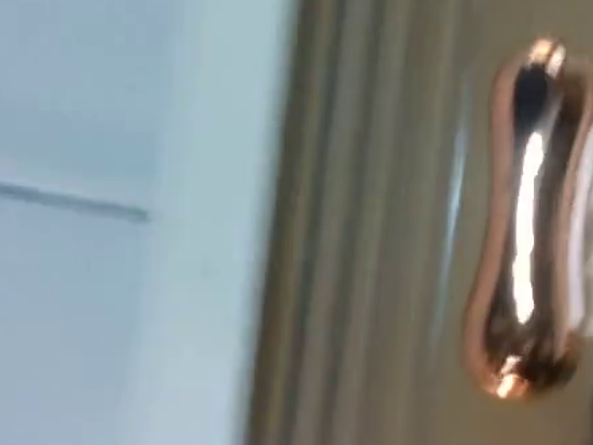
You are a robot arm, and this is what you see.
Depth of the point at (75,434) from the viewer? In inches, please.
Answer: Approximately 15.3 inches.
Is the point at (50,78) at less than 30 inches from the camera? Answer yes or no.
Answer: Yes
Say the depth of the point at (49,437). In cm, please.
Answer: About 38.1 centimeters.
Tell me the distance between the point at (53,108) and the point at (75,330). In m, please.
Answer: Straight line: 0.100 meters.
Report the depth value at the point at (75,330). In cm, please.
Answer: Its depth is about 38.1 centimeters.
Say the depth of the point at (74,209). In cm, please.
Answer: Around 37.5 centimeters.
